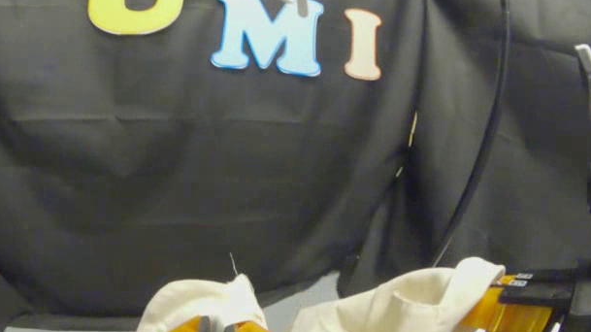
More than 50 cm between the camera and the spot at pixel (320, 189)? yes
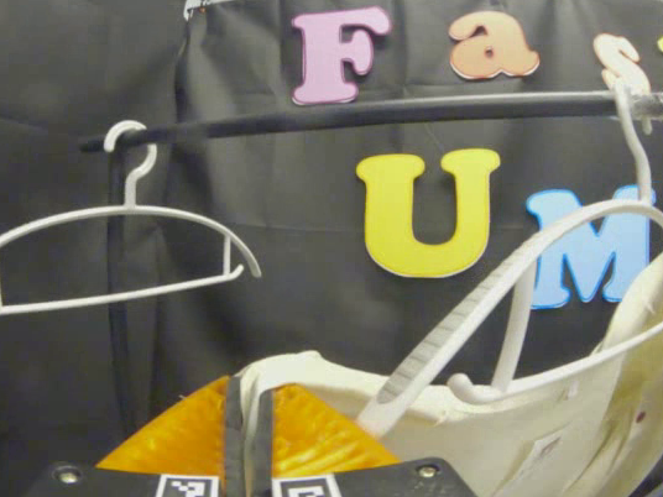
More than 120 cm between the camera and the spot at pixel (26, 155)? no
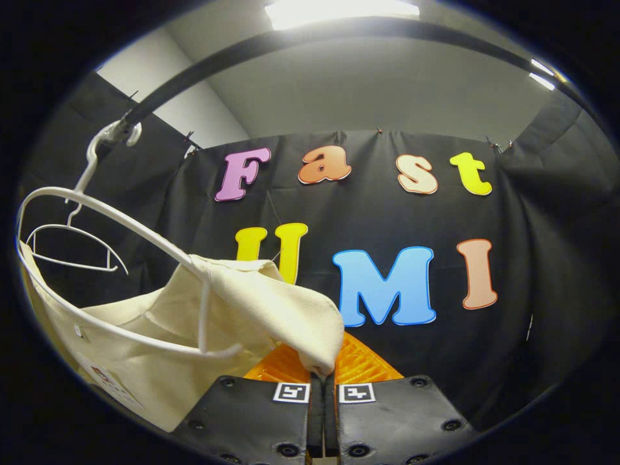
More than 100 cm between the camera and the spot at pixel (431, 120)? yes
